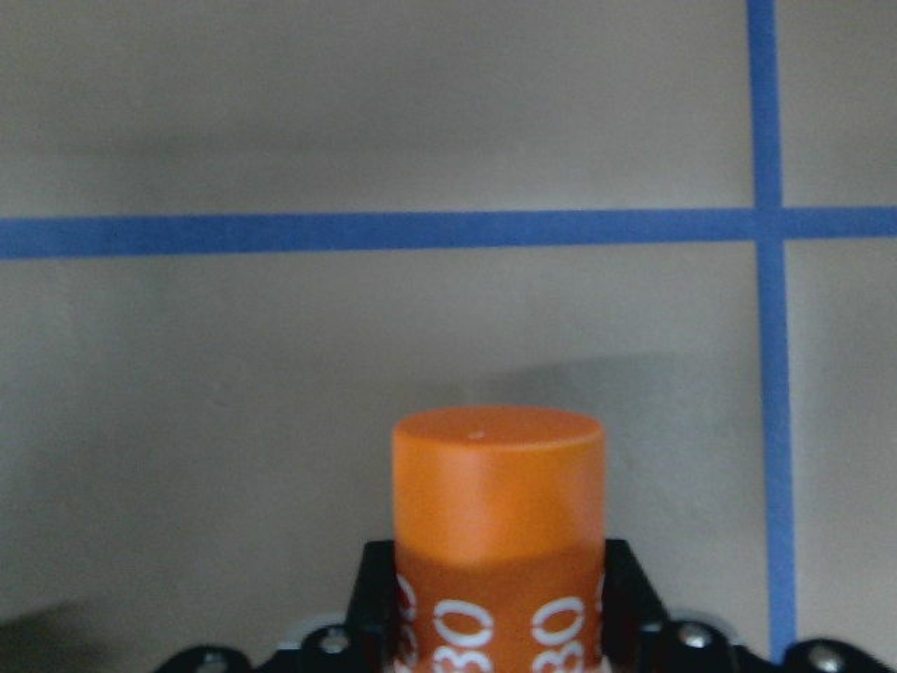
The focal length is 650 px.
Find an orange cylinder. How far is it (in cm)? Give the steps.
Position in the image: (496, 484)
Opposite edges: (395, 539), (603, 539)
Size in the image = 603 - 395 = 208 px
Real size ~ 4.5 cm
Distance from the camera = focal length * real size / size in the image = 650 * 4.5 / 208 = 14.1 cm
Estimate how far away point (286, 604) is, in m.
0.177
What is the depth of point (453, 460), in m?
0.131
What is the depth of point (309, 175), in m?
0.174
